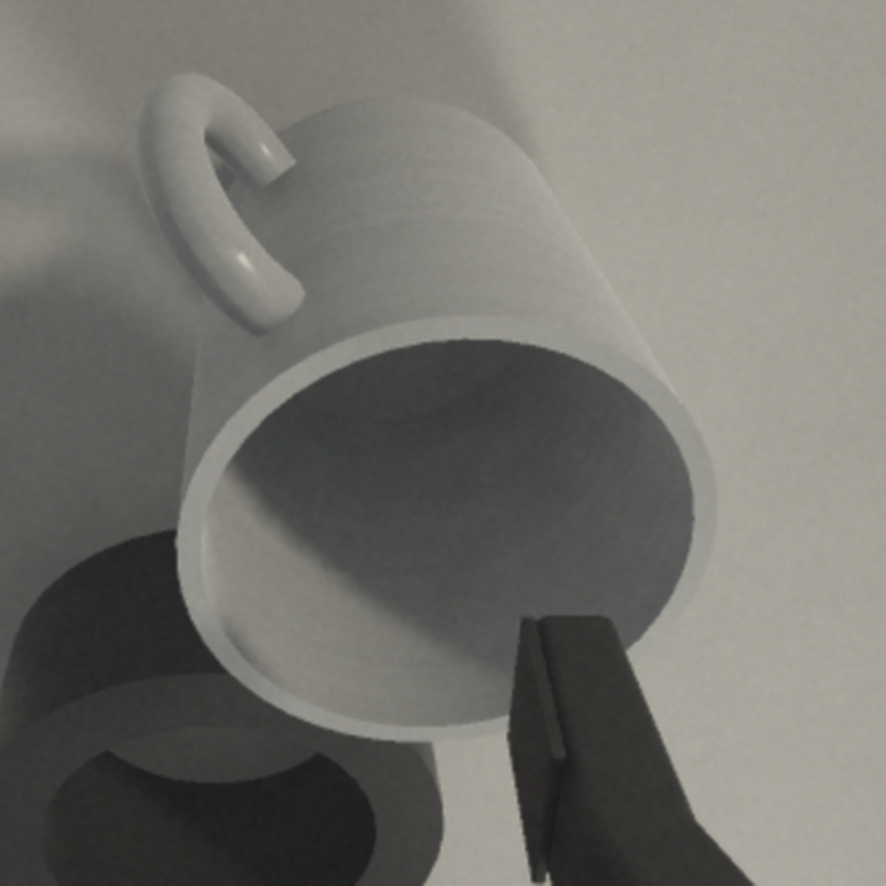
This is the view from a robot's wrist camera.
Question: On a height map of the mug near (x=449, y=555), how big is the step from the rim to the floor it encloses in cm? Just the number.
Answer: 9

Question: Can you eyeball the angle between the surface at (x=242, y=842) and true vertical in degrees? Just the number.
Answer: 0

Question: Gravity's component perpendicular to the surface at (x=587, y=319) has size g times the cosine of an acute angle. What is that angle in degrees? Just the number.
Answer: 90

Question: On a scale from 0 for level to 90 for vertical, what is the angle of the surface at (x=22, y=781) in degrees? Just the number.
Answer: 0

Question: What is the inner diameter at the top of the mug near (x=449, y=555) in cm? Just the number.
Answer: 7

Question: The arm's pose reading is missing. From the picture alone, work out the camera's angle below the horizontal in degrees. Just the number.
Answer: 55

